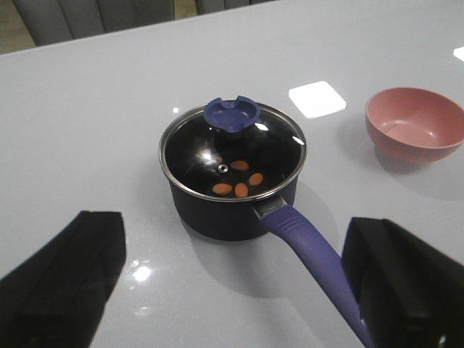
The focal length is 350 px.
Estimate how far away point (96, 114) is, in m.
0.611
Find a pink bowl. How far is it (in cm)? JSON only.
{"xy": [415, 125], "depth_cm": 52.9}
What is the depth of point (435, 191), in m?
0.469
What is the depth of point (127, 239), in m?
0.434
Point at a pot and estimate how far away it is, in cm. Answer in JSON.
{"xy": [218, 190], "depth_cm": 37.9}
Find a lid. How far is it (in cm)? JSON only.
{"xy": [230, 164], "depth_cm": 40.3}
